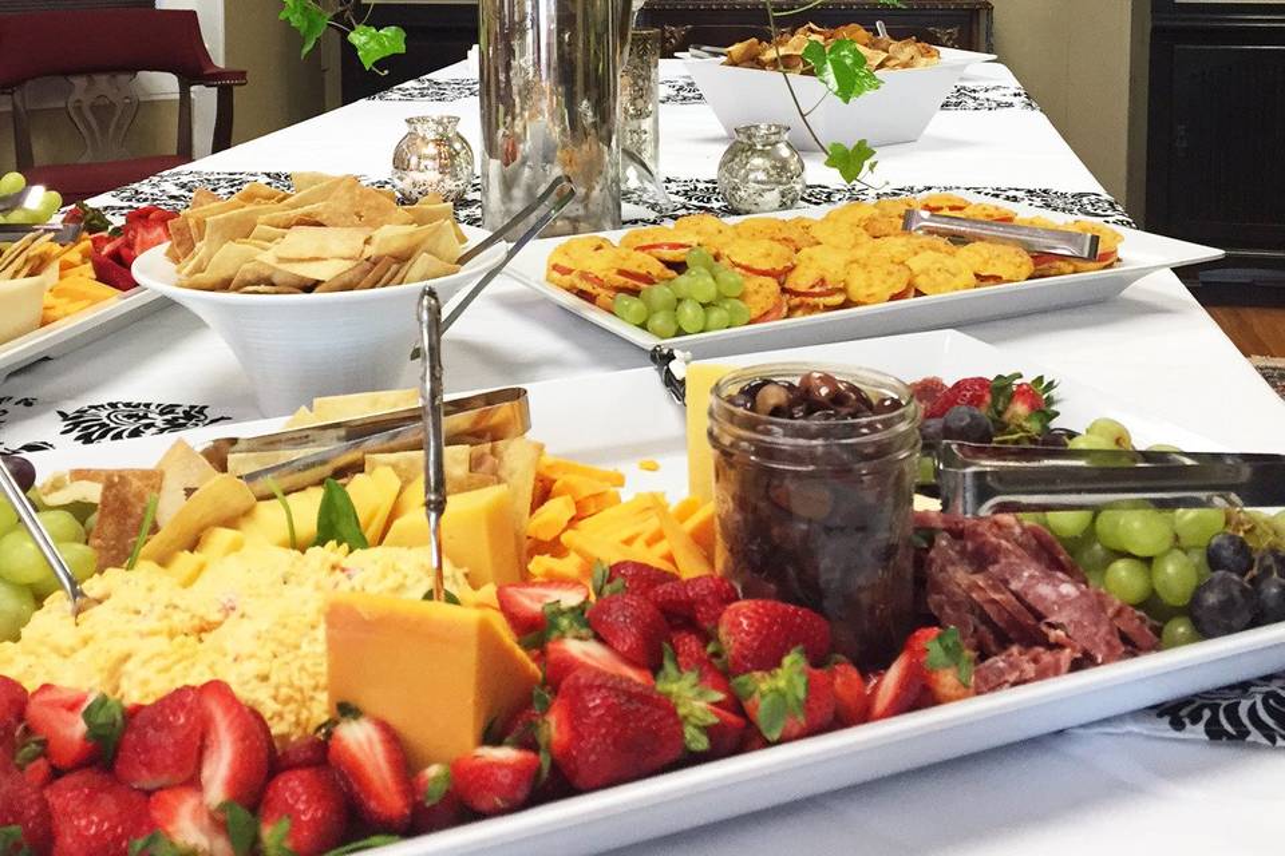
Q1. Compute the depth of the bowl of pita chips near (312, 280) in camera coordinates. Report lengths in cm. Leave out the unit.
A1. 126.3

Q2. Relative to the camera, is the glass mason jar farther off than the spot at (566, 86)? True or false?
A2. False

Q3. Please tell me the depth of the spot at (350, 678) as seen from the camera. Report lengths in cm. Leave out the unit.
A3. 88.0

Q4. Guess how far the cheese wedge near (424, 670) is from the lens. Report lengths in cm. Leave out the unit.
A4. 86.7

Q5. How far from the camera would you say the large white serving platter near (896, 310) is, in cm? Leave out the unit.
A5. 141.4

Q6. Tell me if the spot at (708, 664) is beyond 64 cm from the camera. True or false?
A6. True

Q7. Any idea how far the cheese wedge near (424, 670) is from the glass mason jar near (822, 508), in cm? Leave out the unit.
A7. 19.2

Q8. Give me the range from the camera to the spot at (679, 606). Report lengths in cm. Leave out the unit.
A8. 93.9

